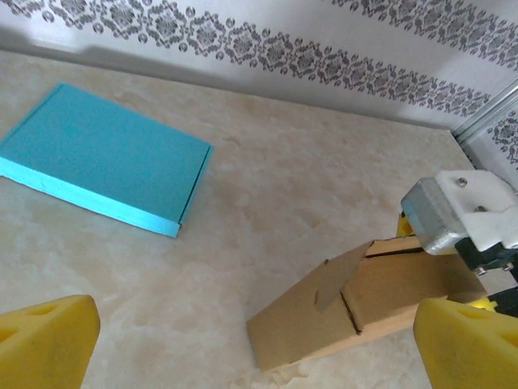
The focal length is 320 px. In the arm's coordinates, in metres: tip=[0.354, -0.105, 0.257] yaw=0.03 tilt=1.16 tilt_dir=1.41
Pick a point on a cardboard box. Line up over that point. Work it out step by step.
Cardboard box: pixel (362, 296)
Going straight down, the gripper lands: below the image
Error right in the image ≈ 0.105 m
Error up in the image ≈ 0.047 m
Image right, in the arm's axes = (cos(yaw), sin(yaw)) = (cos(0.03), sin(0.03)) = (1.000, 0.030)
Image up, in the arm's axes = (-sin(yaw), cos(yaw)) = (-0.030, 1.000)
Move = error right * image right + error up * image up = 0.105 * (1.000, 0.030) + 0.047 * (-0.030, 1.000) = (0.104, 0.050) m
New position = tip + move = (0.354, -0.105) + (0.104, 0.050) = (0.458, -0.055) m
Distance to move = sqrt(0.104^2 + 0.050^2) = 0.115 m
Lined up before the move (within 0.02 m)? 0.115 >= 0.02, so no
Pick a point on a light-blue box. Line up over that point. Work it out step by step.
Light-blue box: pixel (82, 149)
Going straight down, the gripper lands: below the image
Error right in the image ≈ -0.118 m
Error up in the image ≈ 0.221 m
Image right, in the arm's axes = (cos(yaw), sin(yaw)) = (cos(0.03), sin(0.03)) = (1.000, 0.030)
Image up, in the arm's axes = (-sin(yaw), cos(yaw)) = (-0.030, 1.000)
Move = error right * image right + error up * image up = -0.118 * (1.000, 0.030) + 0.221 * (-0.030, 1.000) = (-0.125, 0.217) m
New position = tip + move = (0.354, -0.105) + (-0.125, 0.217) = (0.229, 0.112) m
Distance to move = sqrt((-0.125)^2 + 0.217^2) = 0.250 m
Lined up before the move (within 0.02 m)? 0.250 >= 0.02, so no
